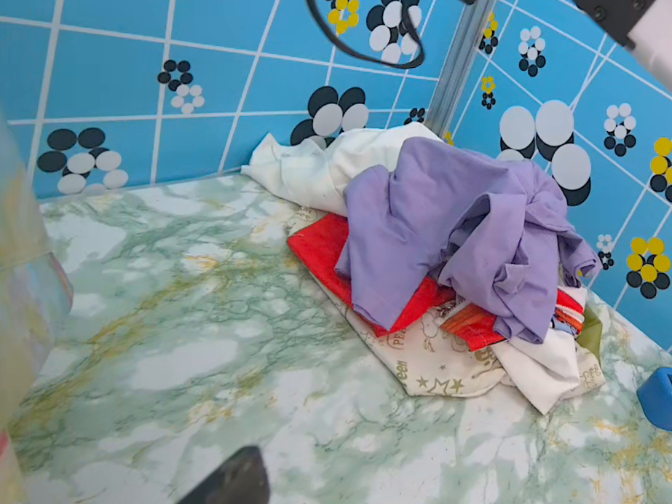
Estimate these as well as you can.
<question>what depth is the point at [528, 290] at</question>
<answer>I'd say 21.4 in.</answer>
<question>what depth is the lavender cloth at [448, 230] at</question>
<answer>I'd say 23.9 in.</answer>
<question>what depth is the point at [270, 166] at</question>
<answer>I'd say 29.9 in.</answer>
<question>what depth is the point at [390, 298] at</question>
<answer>I'd say 22.8 in.</answer>
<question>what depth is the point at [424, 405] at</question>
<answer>I'd say 20.9 in.</answer>
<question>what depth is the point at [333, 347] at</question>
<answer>I'd say 22.3 in.</answer>
